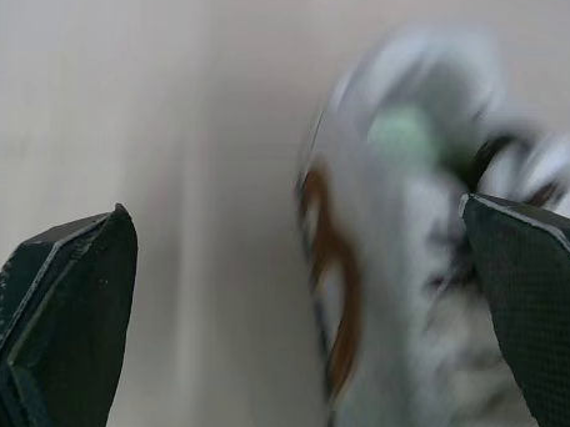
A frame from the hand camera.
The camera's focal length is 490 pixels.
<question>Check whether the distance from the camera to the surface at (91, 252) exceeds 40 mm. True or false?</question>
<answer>true</answer>
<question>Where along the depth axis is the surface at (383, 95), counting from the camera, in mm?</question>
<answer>The camera is 127 mm from the surface at (383, 95).</answer>
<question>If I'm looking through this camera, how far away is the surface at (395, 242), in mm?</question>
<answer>That's 108 mm.</answer>
